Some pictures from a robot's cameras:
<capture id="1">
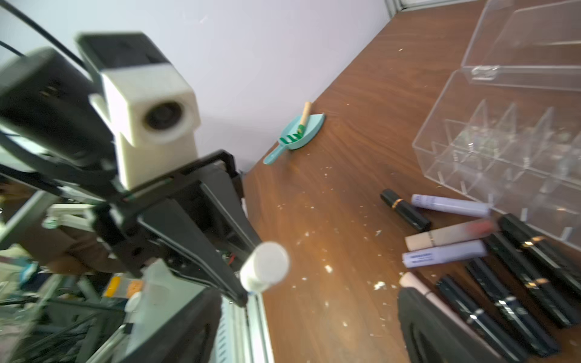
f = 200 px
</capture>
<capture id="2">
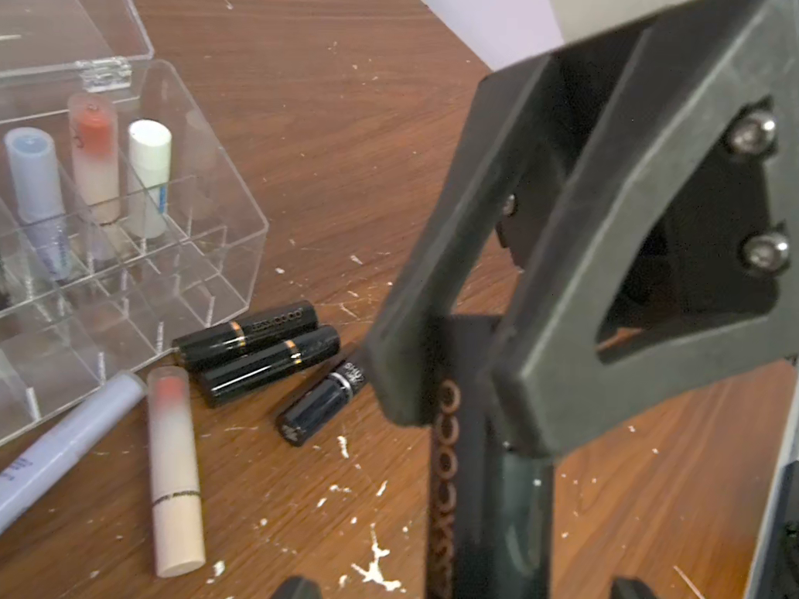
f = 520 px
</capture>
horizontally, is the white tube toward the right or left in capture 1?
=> right
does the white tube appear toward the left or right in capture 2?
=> left
